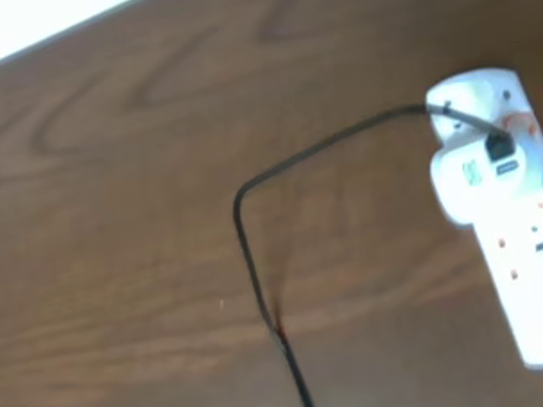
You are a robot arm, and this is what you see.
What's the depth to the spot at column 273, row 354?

437 millimetres

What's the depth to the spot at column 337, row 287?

432 millimetres

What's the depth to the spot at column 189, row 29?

544 millimetres

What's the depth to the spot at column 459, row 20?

453 millimetres

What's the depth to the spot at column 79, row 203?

537 millimetres

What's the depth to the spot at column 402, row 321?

408 millimetres

